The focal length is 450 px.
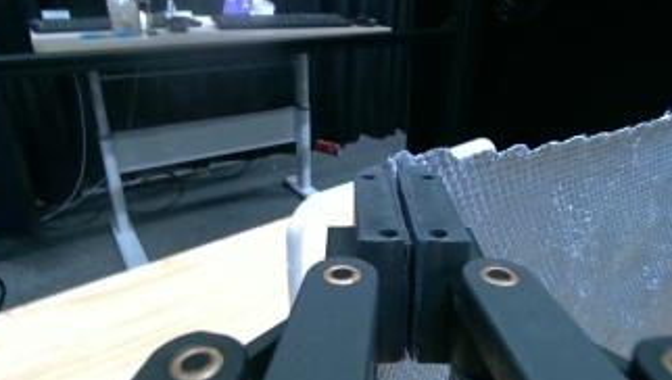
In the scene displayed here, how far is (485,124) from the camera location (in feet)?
5.28

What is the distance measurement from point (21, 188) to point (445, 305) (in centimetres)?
154.1

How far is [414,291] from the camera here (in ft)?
0.27

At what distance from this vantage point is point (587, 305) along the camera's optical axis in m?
0.19

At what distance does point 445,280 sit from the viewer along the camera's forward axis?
7.9cm

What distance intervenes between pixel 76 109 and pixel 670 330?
1.88m

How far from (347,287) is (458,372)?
25 mm

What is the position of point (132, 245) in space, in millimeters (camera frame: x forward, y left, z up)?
(1536, 679, -184)

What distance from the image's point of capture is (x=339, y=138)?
8.079 ft

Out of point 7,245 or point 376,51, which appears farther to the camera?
point 376,51

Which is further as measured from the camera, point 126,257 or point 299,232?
point 126,257

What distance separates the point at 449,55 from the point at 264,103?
94.8 cm

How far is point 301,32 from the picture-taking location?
125.9 centimetres

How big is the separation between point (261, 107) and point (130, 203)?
69.9 cm

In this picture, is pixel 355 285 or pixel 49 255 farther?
pixel 49 255

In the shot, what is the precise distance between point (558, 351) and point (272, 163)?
2.21 m

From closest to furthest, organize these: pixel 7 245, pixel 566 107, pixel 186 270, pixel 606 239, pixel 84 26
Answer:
pixel 606 239
pixel 186 270
pixel 84 26
pixel 566 107
pixel 7 245

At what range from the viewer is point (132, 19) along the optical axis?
45.04 inches

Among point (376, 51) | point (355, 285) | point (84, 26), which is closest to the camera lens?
point (355, 285)

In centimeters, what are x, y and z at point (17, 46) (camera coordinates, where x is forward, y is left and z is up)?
(159.8, 111.6, 50.3)

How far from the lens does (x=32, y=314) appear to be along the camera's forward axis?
0.41m

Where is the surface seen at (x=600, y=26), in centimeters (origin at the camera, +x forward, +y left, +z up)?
(118.7, -71.5, 44.4)

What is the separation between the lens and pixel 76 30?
1.17 metres
